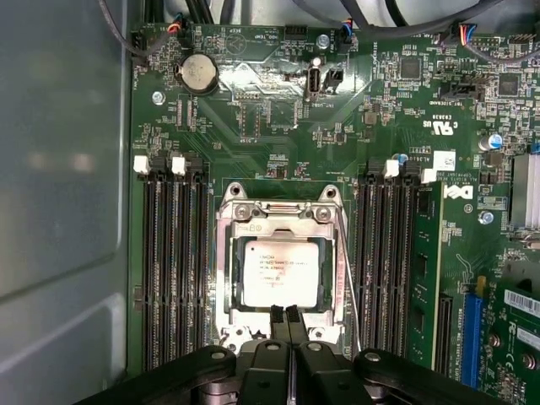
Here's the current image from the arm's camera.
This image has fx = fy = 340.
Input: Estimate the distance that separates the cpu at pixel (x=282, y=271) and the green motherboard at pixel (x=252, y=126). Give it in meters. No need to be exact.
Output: About 0.09 meters.
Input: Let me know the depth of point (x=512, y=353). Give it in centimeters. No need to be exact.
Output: About 17 centimeters.
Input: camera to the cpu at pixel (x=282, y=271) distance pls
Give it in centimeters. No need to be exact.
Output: About 19 centimeters.
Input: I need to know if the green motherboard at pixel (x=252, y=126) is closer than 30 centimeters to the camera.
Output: Yes.
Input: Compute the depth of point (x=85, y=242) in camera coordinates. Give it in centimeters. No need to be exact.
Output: About 16 centimeters.
